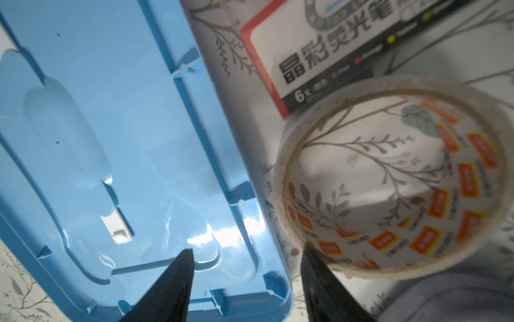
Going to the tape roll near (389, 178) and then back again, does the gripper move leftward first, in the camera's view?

no

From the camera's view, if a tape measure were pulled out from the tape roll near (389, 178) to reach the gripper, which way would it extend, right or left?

left

